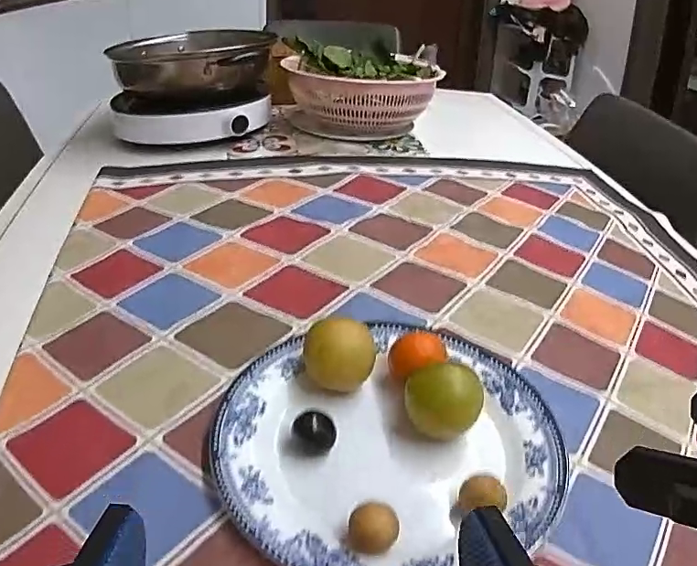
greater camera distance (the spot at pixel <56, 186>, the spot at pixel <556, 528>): spot at pixel <56, 186>
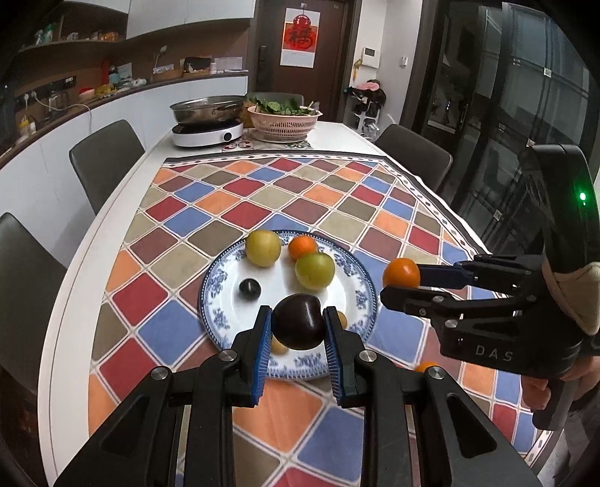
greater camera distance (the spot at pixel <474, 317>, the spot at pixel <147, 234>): spot at pixel <147, 234>
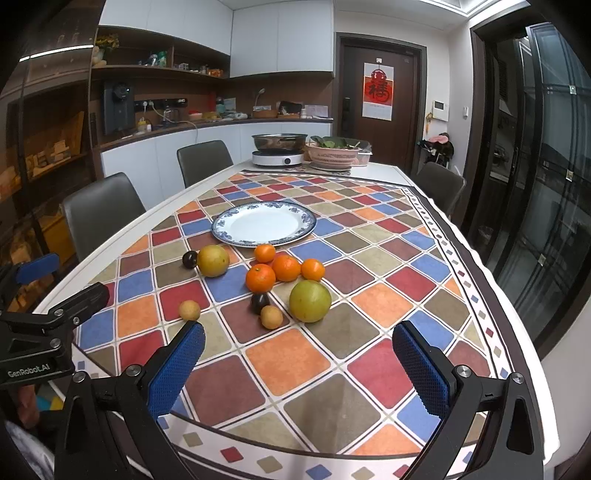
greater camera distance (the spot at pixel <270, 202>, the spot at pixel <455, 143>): spot at pixel <455, 143>
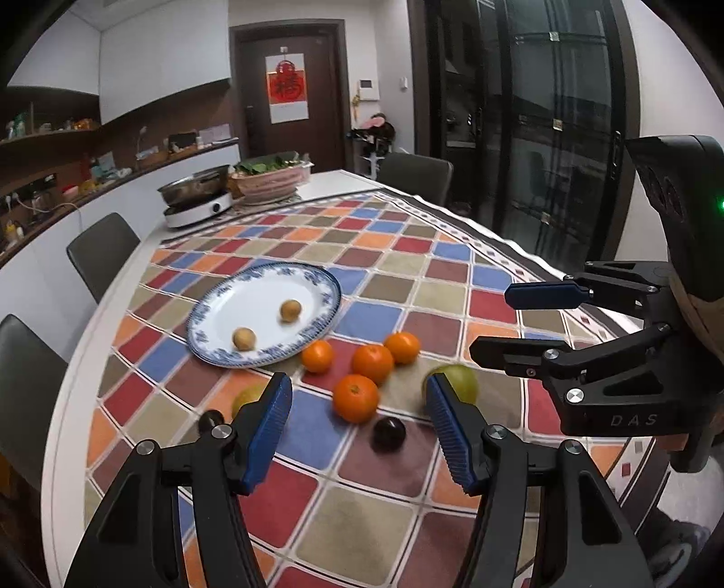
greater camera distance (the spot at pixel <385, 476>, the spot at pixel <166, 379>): spot at pixel <166, 379>
